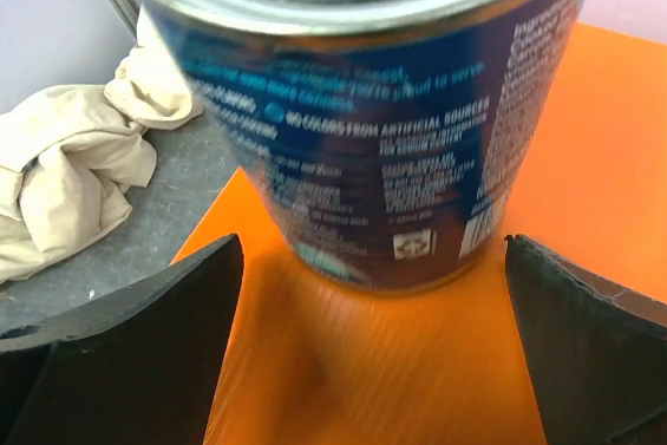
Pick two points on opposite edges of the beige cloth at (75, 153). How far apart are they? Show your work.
Actual size ≈ 17.8 cm
Edge pixels: (34, 95), (123, 220)
Size in pixels = √((123 - 34)² + (220 - 95)²) = 153 px
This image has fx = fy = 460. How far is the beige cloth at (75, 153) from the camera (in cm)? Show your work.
Depth = focal length · actual size / size in pixels = 460 · 17.8 / 153 = 53.5 cm
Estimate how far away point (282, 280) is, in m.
0.156
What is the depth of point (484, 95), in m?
0.076
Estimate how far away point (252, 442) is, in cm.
13.2
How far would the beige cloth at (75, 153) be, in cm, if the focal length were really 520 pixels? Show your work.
Depth = focal length · actual size / size in pixels = 520 · 17.8 / 153 = 60.5 cm
